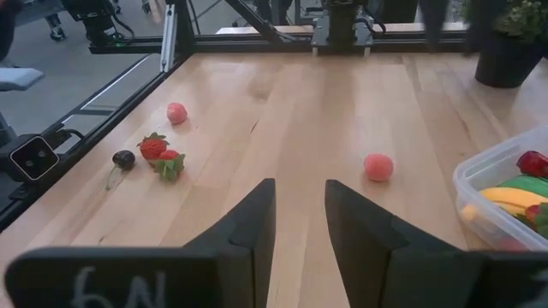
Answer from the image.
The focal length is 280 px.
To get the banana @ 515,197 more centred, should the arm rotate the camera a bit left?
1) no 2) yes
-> 1
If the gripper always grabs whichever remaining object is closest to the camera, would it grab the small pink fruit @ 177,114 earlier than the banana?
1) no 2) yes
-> 1
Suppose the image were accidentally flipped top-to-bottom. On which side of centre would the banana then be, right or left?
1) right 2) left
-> 1
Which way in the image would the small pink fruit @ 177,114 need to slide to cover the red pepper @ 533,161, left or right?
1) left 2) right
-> 2
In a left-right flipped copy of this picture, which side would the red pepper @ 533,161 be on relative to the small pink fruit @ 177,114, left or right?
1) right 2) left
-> 2
